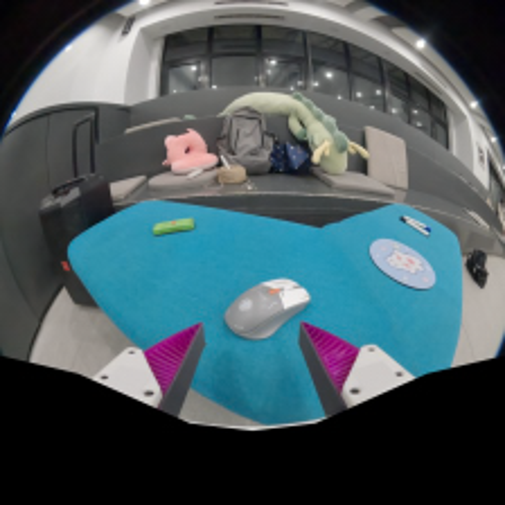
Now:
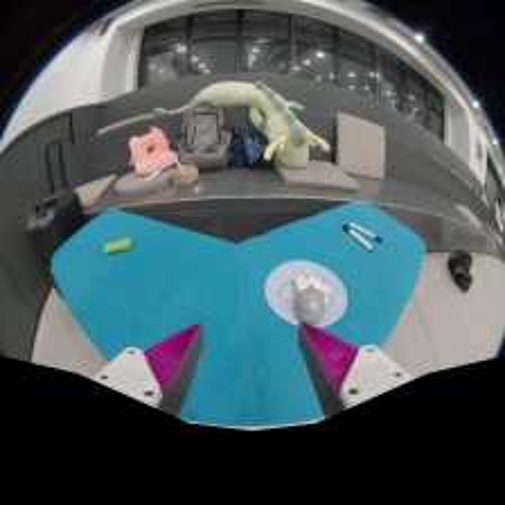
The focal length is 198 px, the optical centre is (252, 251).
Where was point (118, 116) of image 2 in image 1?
[144, 121]
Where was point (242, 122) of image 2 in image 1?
[281, 131]
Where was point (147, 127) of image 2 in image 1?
[183, 128]
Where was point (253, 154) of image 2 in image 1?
[297, 160]
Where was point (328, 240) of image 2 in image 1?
[395, 227]
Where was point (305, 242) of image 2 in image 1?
[379, 228]
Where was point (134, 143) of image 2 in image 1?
[170, 141]
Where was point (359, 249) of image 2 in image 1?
[418, 235]
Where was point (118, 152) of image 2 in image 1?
[148, 153]
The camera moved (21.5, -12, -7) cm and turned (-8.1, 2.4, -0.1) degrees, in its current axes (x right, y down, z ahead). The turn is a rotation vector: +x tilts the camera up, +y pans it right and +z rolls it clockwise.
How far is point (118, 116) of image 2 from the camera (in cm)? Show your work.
In image 1: (144, 121)
Lens distortion: too large to triangulate
Depth by eye: about 120.8 cm
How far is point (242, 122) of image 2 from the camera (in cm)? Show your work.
In image 1: (281, 131)
Lens distortion: too large to triangulate
Depth by eye: about 107.8 cm
